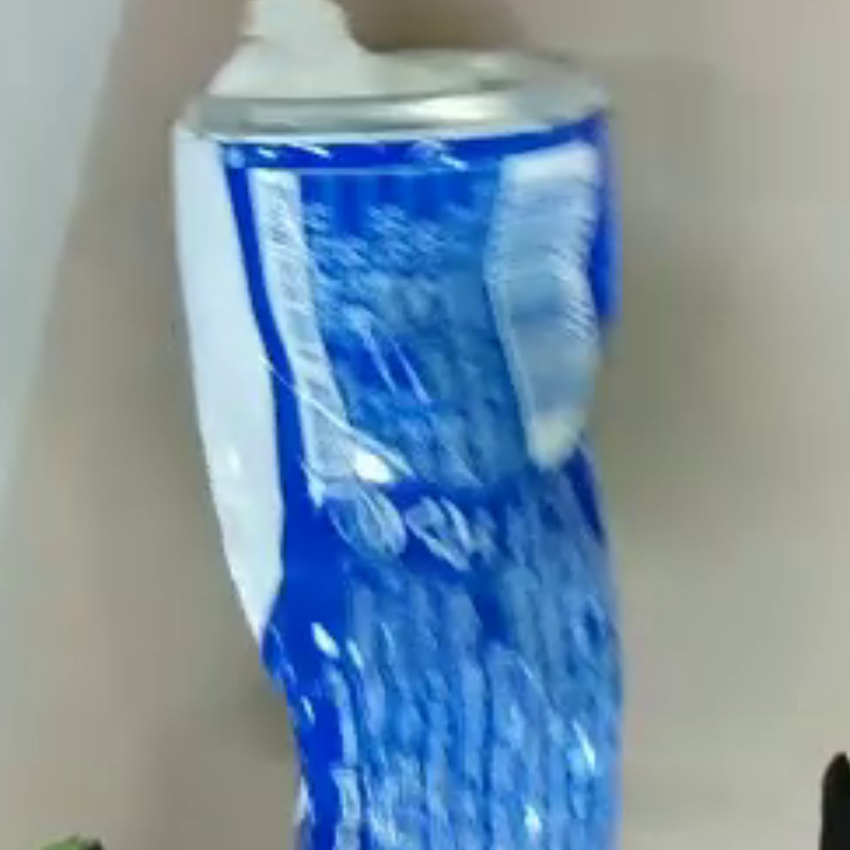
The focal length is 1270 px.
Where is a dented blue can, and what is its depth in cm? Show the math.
Location: (418, 568)
Edges: (210, 496), (595, 493)
Size in the image = sqrt((595 - 210)**2 + (496 - 493)**2) = 385 px
Real size ~ 4.9 cm
Depth = focal length * real size / size in the image = 1270 * 4.9 / 385 = 16.2 cm
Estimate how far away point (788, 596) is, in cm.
21.3
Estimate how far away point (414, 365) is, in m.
0.140
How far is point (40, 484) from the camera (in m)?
0.208
